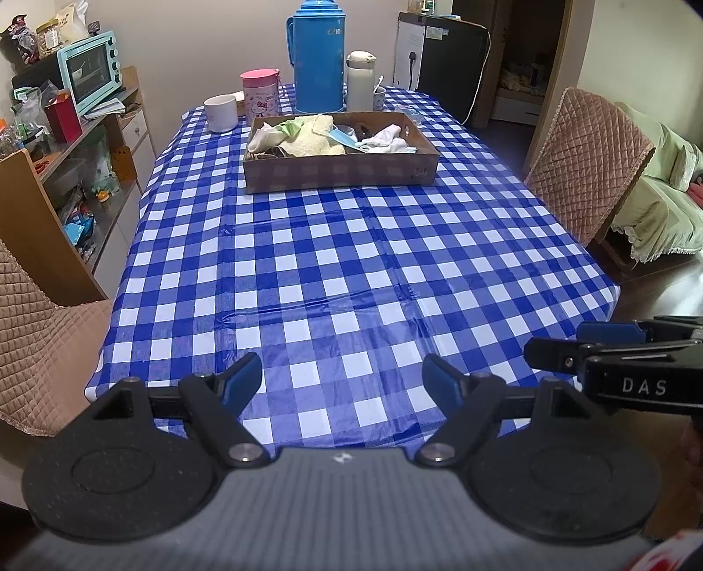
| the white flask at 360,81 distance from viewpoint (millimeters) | 687 |
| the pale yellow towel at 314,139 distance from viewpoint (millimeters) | 561 |
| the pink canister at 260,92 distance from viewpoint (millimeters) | 683 |
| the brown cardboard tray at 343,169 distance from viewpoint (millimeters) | 529 |
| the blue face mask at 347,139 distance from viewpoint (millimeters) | 597 |
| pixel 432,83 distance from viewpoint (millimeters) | 1112 |
